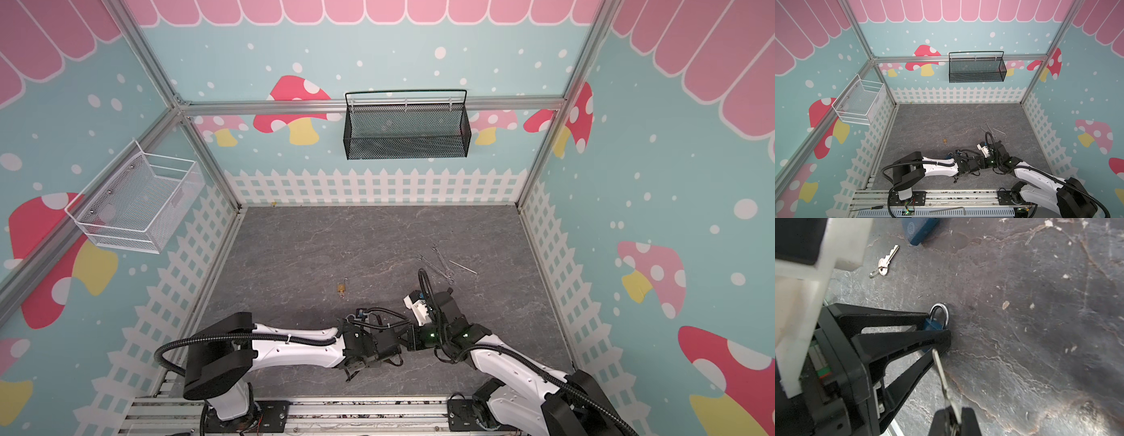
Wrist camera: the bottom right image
**Need to know how much deeper pixel 842,346 is than pixel 816,248. Roughly is fine.**
4 centimeters

**Along the viewing direction, how far away is pixel 803,433? Roughly is fine.**
14 centimeters

**How far is pixel 908,329 to pixel 1009,224? Roughly is fine.**
12 centimeters

**If you measured straight from pixel 1077,379 to pixel 1059,284 with a ruler, what would you get? Roughly is fine.**
5 centimeters

**How much distance lies between pixel 816,248 and pixel 842,346, point to point? Roughly is fine.**
5 centimeters

